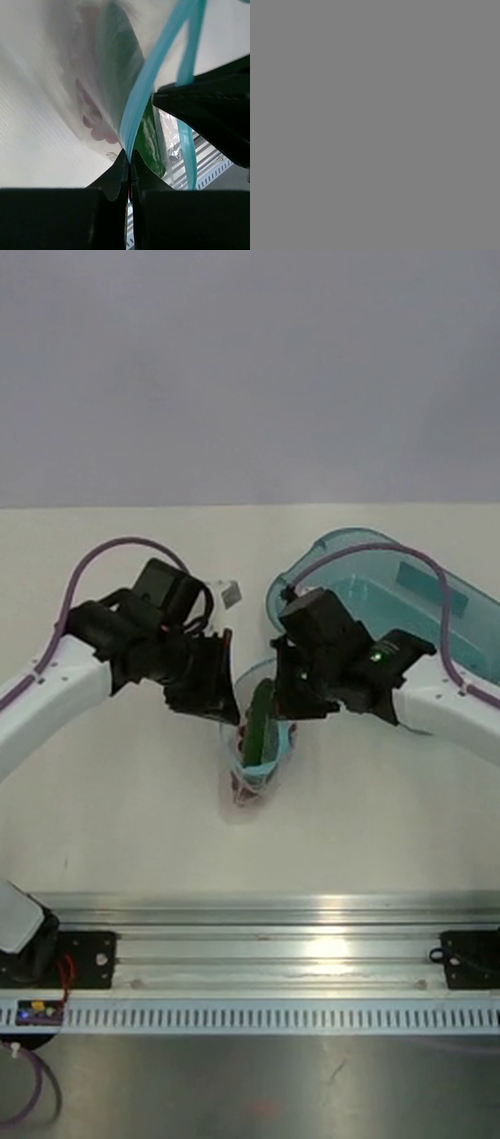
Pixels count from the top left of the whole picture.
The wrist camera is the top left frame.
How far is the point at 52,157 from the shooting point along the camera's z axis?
295 millimetres

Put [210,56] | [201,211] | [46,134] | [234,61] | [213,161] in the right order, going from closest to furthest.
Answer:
[201,211] < [234,61] < [46,134] < [210,56] < [213,161]

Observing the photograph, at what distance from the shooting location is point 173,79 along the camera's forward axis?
33.9 cm

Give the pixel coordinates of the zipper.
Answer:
(143, 88)

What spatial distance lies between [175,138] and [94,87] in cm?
19.1

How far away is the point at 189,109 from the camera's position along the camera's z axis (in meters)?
0.139

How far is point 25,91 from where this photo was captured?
0.822 ft

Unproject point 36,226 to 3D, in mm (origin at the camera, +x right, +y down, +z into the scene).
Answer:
(-13, 15, 31)

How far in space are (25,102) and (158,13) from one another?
0.219m

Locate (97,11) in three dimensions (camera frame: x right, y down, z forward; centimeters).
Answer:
(-3.4, -14.1, 25.3)

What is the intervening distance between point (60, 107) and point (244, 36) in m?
0.362

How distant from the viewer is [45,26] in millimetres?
236

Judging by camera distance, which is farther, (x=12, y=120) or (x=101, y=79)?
(x=101, y=79)

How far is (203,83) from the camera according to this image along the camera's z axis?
12.4 centimetres

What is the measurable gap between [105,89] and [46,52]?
8.7 centimetres

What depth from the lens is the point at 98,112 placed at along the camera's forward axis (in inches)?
11.68

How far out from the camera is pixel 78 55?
10.33 inches

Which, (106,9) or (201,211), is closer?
(201,211)
